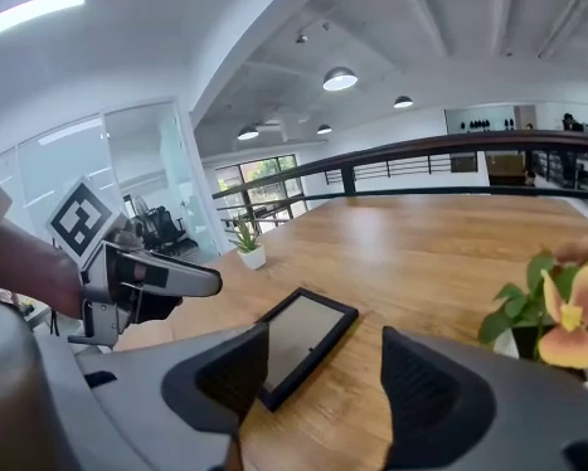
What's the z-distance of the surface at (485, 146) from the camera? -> around 1.5 ft
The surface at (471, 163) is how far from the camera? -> around 11.3 ft
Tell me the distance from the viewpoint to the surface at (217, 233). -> around 8.4 ft
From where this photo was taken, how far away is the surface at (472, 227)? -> around 1.0 ft
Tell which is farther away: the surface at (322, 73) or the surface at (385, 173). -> the surface at (385, 173)
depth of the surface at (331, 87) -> around 7.6 ft
